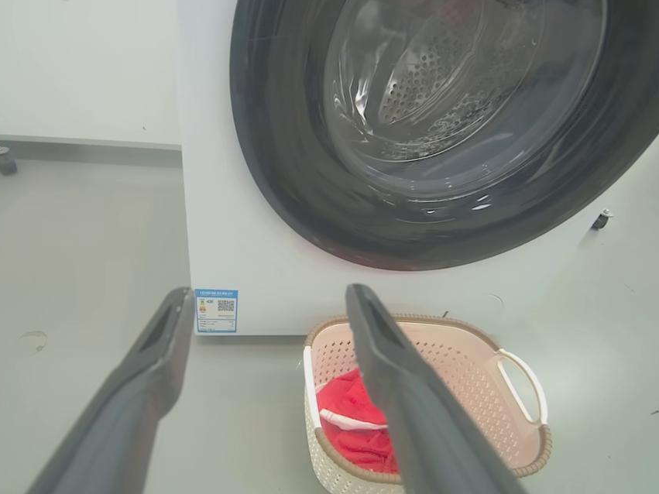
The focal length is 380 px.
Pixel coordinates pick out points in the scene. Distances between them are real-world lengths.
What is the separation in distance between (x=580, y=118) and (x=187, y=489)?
68.8cm

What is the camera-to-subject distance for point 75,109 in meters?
1.009

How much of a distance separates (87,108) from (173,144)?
25.3 cm

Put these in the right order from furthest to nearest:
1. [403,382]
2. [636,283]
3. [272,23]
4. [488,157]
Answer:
[636,283] > [488,157] > [272,23] > [403,382]

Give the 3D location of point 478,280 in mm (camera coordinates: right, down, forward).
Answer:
(249, 58, 671)

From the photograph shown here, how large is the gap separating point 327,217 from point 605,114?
335mm

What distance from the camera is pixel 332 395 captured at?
60.5 centimetres

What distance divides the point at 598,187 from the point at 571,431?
43.7cm

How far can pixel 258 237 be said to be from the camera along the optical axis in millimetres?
530

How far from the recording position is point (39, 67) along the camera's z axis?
920mm

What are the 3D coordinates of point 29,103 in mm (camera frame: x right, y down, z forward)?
(-845, -412, 972)

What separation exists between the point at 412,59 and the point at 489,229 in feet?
0.787

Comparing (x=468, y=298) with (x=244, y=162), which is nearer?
(x=244, y=162)

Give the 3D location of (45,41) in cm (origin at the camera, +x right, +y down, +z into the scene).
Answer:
(-72.0, -53.0, 88.4)

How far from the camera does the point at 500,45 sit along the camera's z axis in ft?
1.502

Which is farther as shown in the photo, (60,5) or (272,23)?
(60,5)

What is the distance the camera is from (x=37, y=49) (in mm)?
892

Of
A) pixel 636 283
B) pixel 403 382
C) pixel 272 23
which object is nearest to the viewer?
pixel 403 382

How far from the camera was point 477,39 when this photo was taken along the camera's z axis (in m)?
0.451

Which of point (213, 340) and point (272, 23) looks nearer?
point (272, 23)

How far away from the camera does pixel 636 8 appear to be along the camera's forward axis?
40.6 cm

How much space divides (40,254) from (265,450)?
0.675 m

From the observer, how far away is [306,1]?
357 mm
